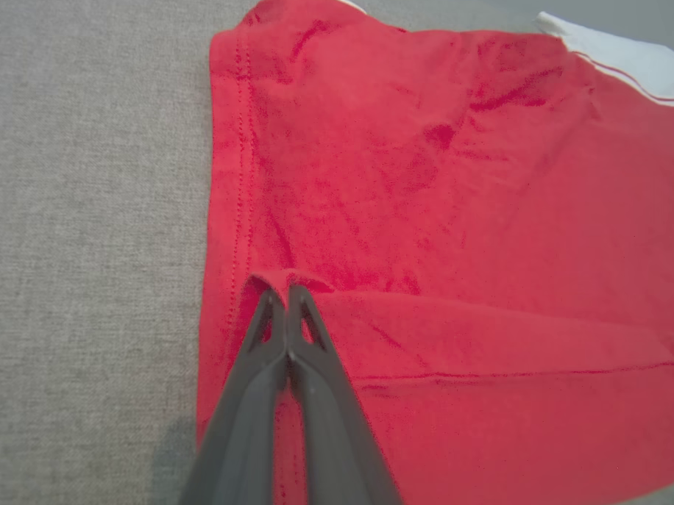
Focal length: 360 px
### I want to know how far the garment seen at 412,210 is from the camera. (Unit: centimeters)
16.7 centimeters

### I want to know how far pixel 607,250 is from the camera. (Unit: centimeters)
20.2 centimeters

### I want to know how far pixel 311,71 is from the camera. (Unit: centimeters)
16.3 centimeters

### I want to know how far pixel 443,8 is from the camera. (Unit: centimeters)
29.6 centimeters

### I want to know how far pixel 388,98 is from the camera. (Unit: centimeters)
17.3 centimeters

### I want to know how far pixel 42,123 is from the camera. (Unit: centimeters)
13.7 centimeters

